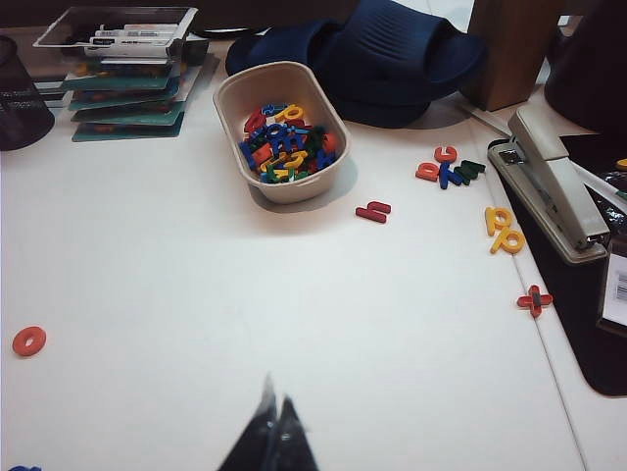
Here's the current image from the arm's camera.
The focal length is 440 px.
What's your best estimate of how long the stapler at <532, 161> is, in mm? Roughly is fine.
153 mm.
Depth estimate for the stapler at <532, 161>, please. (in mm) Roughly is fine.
426 mm.
